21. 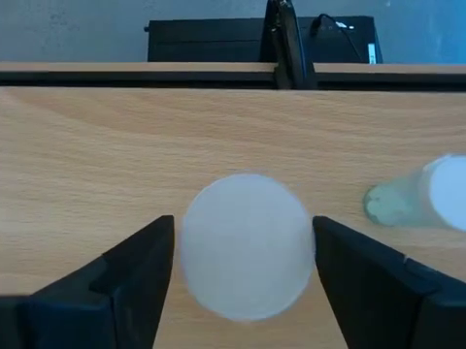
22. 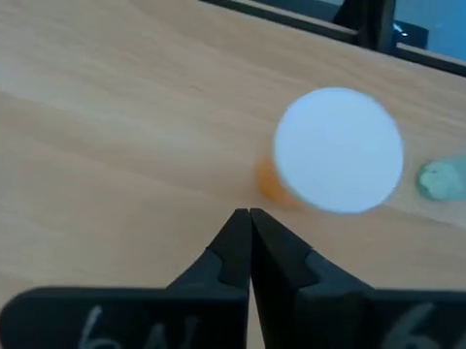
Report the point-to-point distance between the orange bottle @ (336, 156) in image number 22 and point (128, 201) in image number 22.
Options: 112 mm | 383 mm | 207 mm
112 mm
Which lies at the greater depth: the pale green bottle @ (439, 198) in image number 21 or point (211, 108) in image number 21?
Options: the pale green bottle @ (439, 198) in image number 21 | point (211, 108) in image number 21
point (211, 108) in image number 21
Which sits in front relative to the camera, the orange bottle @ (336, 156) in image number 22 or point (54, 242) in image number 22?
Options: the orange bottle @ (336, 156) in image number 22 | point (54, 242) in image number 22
the orange bottle @ (336, 156) in image number 22
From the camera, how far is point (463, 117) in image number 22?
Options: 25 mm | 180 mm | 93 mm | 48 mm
180 mm
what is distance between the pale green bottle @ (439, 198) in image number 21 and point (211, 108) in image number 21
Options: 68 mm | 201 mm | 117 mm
117 mm
